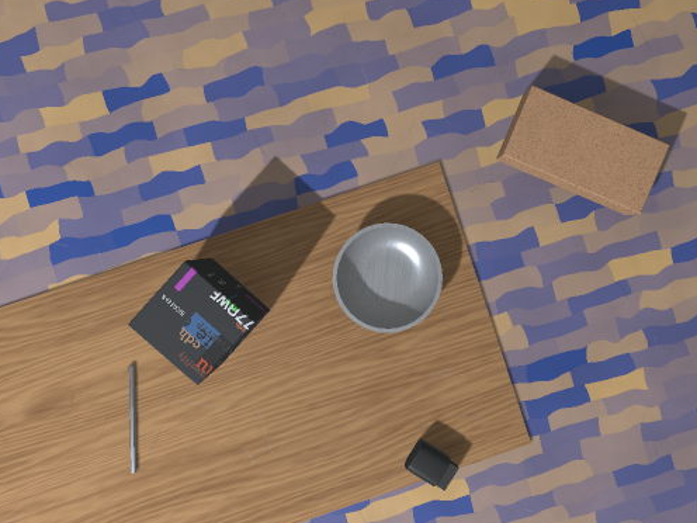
The plug located at (430,464) and the bowl located at (387,277) sit about 6in from each other.
The camera is separated from the box located at (198,318) by 17in.
In camera coordinates, the bowl located at (387,277) has a depth of 19in.
In the real scene, pixel (34,245) and the box located at (198,318) are separated by 7in, point to point.
The plug located at (430,464) has a depth from the camera of 19in.
Weighing pixel (456,404) against pixel (211,281) for camera distance, the nearer is pixel (211,281).
The camera is separated from pixel (544,288) by 19in.
